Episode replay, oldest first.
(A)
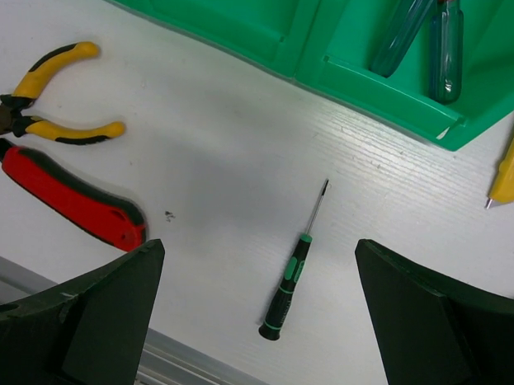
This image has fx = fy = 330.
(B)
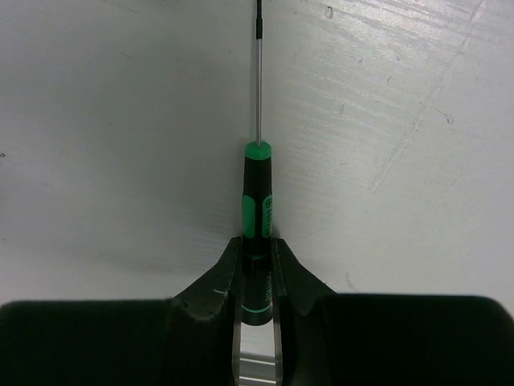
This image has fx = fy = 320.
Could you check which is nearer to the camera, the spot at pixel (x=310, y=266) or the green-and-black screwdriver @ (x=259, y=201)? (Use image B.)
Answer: It looks like the green-and-black screwdriver @ (x=259, y=201) is nearer.
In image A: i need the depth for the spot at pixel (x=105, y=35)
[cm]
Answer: 25.5cm from the camera.
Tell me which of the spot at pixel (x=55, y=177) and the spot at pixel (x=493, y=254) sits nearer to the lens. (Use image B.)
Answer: It looks like the spot at pixel (x=55, y=177) is nearer.
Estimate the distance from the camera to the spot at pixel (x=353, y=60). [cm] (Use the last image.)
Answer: Approximately 10.3cm.
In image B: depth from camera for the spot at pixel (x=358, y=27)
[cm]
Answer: The camera is 9.7cm from the spot at pixel (x=358, y=27).
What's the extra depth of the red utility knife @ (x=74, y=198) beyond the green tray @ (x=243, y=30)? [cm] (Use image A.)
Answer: About 6.7cm further away.
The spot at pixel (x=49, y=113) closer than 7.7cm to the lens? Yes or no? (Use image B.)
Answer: No
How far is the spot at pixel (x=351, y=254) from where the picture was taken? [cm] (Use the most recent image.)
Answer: Around 15.4cm.
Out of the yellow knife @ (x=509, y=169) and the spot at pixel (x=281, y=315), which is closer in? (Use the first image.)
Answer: The yellow knife @ (x=509, y=169) is nearer.
